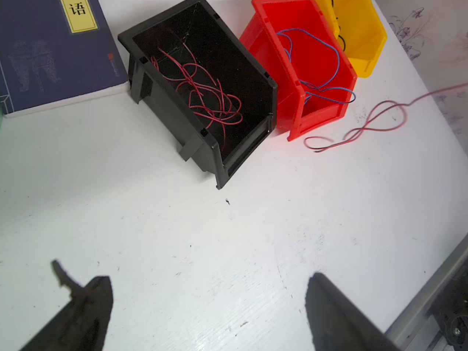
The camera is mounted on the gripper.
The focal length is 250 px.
Question: The dark blue book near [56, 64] sits on which side of the fingers, left or right?
Answer: Left

Question: The red bin near [282, 12], left or right of the fingertips, and how much?
Answer: 108 millimeters right

Question: how much do i slide the jaws over and up or down so they're lined up on the black bin near [189, 24]
Answer: 27 millimeters left, then 73 millimeters up

Question: Compute the depth of the red bin near [282, 12] in camera coordinates.
Answer: 370 millimeters

Question: Advance the TCP 340 millimeters along its approach direction: would it remain short of the dark blue book?
Answer: No

